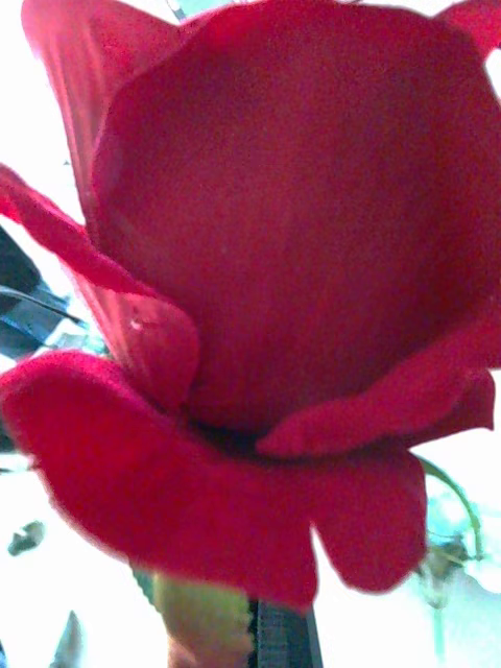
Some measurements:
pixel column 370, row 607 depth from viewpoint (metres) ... 0.39
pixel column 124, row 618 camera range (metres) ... 0.53
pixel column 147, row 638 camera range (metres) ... 0.49
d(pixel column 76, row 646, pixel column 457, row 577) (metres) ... 0.49
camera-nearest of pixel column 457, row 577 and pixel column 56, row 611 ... pixel column 457, row 577
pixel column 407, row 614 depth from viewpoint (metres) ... 0.37
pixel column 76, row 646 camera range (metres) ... 0.54
